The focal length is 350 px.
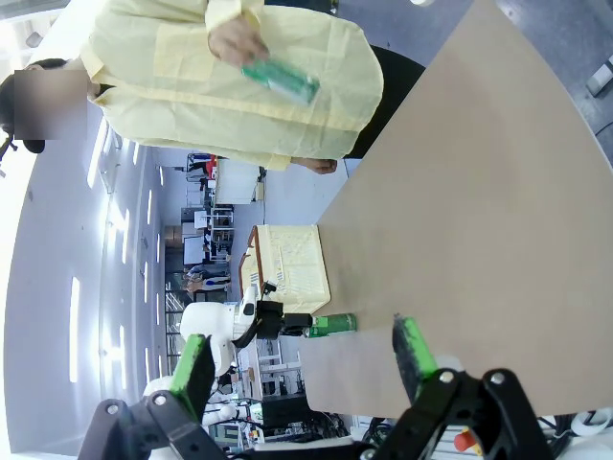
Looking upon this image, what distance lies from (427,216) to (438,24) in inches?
61.40

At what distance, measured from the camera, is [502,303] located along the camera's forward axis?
0.428 meters

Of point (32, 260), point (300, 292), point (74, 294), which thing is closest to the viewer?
point (300, 292)

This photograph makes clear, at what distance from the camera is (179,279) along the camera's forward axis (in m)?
5.086

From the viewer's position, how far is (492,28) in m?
0.399

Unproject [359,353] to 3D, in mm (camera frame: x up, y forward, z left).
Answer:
(-296, 829, -132)

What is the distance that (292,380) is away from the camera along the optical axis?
374.7 centimetres

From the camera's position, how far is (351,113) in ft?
2.512

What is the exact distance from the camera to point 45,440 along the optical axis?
6.571 feet

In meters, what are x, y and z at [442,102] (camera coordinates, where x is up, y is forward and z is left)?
(0.228, 0.531, -0.230)

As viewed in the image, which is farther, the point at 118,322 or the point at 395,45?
the point at 118,322

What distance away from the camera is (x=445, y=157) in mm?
536

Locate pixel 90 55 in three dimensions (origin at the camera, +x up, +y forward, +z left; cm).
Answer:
(37.5, 54.7, 45.1)

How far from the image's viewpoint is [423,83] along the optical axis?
1.877ft

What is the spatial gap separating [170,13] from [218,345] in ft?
2.303

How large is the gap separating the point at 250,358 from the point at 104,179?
117.86 inches

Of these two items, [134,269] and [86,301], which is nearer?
[86,301]

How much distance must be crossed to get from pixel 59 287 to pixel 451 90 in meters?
3.706

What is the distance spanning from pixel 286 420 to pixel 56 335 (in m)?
2.419

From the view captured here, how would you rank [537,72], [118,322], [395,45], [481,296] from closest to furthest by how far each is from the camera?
[537,72]
[481,296]
[395,45]
[118,322]

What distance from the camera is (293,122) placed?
29.64 inches

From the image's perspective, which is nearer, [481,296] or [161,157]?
[481,296]

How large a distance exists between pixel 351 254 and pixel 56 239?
3.353m
